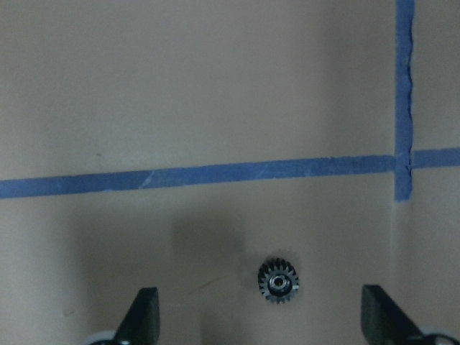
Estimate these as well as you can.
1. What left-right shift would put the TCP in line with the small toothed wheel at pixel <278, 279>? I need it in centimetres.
It's 1.3 cm to the right.
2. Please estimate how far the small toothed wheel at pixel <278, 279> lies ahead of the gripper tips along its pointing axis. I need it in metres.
Close to 0.023 m.
